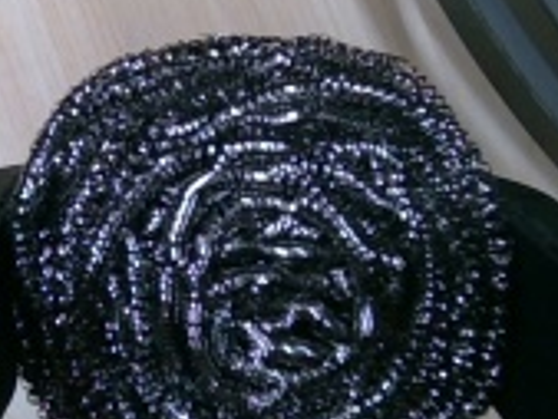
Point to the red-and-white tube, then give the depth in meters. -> The camera can't see the red-and-white tube from here.
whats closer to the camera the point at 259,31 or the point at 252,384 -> The point at 252,384.
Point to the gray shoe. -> I can't see the gray shoe here.
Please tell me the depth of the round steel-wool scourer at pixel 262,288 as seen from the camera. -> Roughly 0.065 meters.
